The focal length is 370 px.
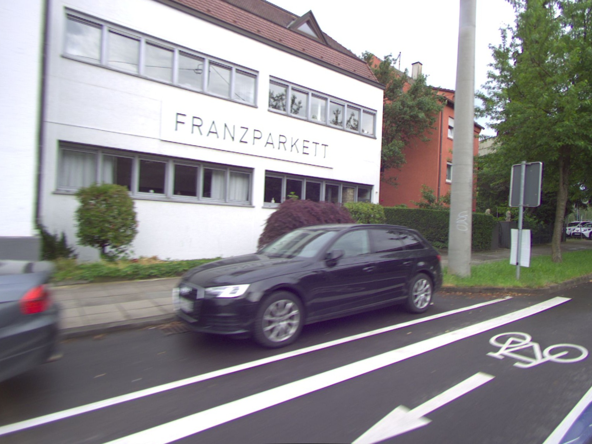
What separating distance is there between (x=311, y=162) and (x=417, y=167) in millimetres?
9775

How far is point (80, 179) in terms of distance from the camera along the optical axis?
12.1m

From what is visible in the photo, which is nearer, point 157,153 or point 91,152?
point 91,152

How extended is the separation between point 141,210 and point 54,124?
344 cm

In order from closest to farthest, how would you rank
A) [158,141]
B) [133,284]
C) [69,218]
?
[133,284] < [69,218] < [158,141]

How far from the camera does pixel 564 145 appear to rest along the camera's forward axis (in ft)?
36.8

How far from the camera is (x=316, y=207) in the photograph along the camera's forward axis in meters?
11.6

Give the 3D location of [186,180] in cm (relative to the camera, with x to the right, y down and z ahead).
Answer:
(-577, -214, 1970)

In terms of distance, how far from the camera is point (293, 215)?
11028 millimetres

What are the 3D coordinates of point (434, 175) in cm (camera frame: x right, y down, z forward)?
(862, -279, 2254)

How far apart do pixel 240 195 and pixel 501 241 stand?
13130 mm

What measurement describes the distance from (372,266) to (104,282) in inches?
214

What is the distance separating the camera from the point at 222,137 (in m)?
14.2

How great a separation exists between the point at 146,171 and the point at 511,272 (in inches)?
644

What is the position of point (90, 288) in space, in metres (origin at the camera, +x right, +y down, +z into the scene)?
(-3.79, 1.17, 6.97)

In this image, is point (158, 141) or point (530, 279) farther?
point (158, 141)

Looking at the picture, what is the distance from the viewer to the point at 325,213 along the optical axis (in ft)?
39.3

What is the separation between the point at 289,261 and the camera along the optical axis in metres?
4.72

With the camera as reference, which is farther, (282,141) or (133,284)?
(282,141)

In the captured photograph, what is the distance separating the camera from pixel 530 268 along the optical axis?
9.49 metres

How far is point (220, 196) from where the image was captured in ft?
49.0

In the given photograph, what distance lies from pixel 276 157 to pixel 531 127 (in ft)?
30.5

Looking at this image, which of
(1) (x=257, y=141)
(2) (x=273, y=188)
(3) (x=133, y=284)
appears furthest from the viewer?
(2) (x=273, y=188)
